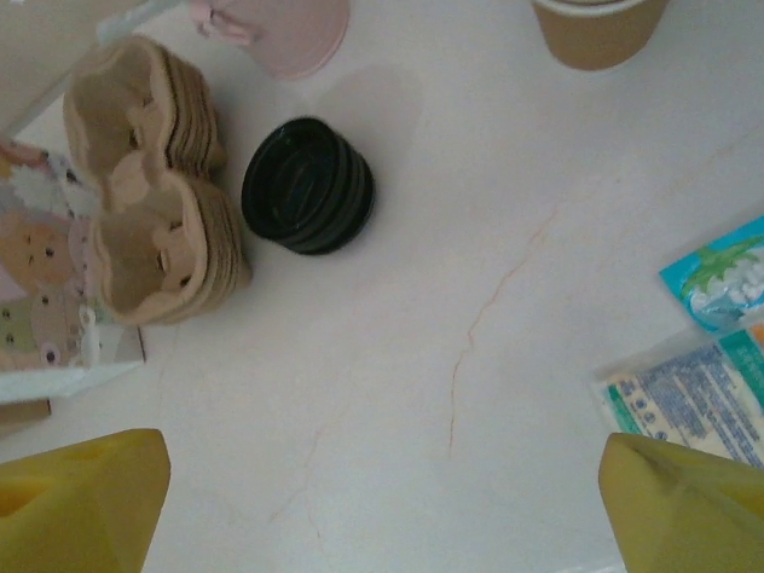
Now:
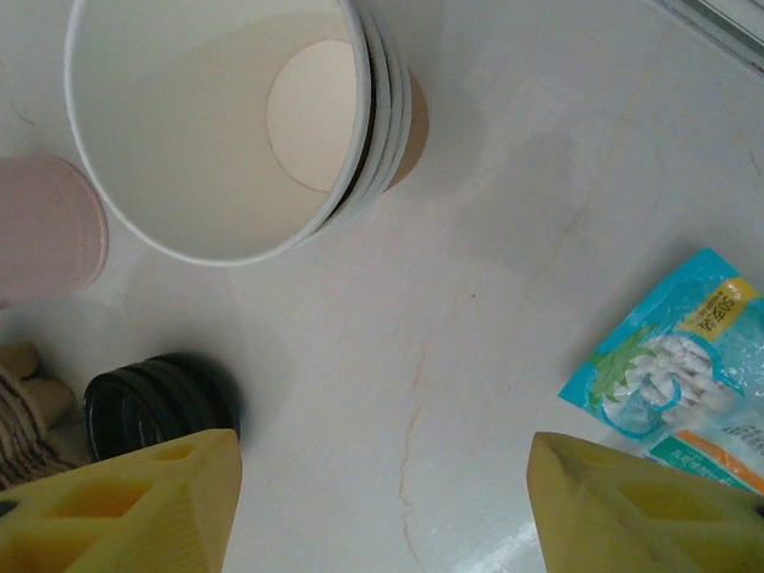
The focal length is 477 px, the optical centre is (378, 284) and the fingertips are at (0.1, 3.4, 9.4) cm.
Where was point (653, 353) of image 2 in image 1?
[757, 259]
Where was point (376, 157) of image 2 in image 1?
out of view
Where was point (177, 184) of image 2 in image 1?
out of view
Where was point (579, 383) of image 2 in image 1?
[680, 270]
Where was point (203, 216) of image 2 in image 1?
out of view
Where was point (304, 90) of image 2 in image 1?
out of view
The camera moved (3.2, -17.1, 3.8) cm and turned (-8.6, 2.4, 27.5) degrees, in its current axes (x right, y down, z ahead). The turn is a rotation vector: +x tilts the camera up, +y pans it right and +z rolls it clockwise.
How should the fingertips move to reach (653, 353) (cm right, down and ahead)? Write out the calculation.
Match in image 1: (757, 259)
Lens distortion: small
Without the rotation = (757, 259) rotated by (8.6, -2.4, -27.5) degrees = (671, 18)
Shift in y = 18 − 353 = -335 px
Pixels from centre = 18 − 284 = -266 px
Depth = (focal length × move down − pixels from centre × move ahead) / shift = (477 × (-17.1) − (-266) × 3.8) / (-335) = (-8156.7 − (-1010.8)) / (-335) = -7145.9 / (-335) = 21.3 cm
Right of the camera = (x − centre x) × depth / focal length = (653 − 378) × 21.3 / 477 = 12.3 cm
Down from the camera = (y − centre y) × depth / focal length = (353 − 284) × 21.3 / 477 = 3.1 cm
From the fingertips = (right, down, depth) − fingertips = (12.3, 3.1, 21.3) − (0.1, 3.4, 9.4) = (12.2, -0.3, 11.9) cm
Is that point where the fingertips would close? no
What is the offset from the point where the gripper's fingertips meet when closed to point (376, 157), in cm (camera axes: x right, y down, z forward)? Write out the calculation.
Match in image 1: out of view, so can't triangulate
Estimated depth ≈ 13.3 cm
Right of the camera = (x − centre x) × depth / focal length = (376 − 378) × 13.3 / 477 = -0.1 cm
Down from the camera = (y − centre y) × depth / focal length = (157 − 284) × 13.3 / 477 = -3.5 cm
From the fingertips = (right, down, depth) − fingertips = (-0.1, -3.5, 13.3) − (0.1, 3.4, 9.4) = (-0.2, -6.9, 3.9) cm
Is that point where the fingertips would close? no
